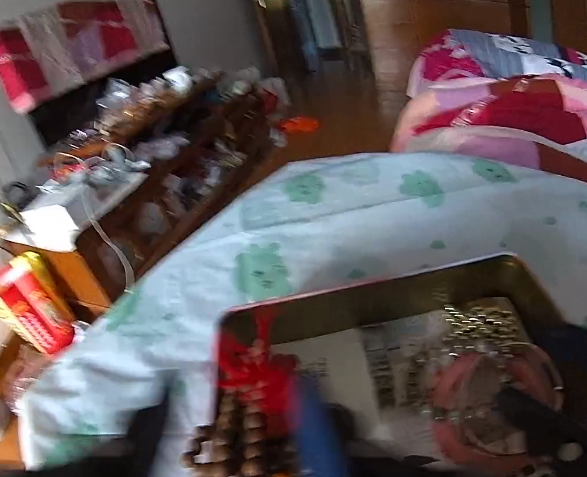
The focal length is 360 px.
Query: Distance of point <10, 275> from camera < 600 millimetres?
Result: No
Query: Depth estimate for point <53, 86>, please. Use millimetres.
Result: Around 1009 millimetres
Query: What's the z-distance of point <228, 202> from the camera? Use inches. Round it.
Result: Around 65 inches
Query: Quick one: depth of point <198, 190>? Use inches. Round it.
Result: Around 59 inches
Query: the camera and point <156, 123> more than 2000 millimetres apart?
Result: No
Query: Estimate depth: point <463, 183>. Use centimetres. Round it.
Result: Around 34 centimetres
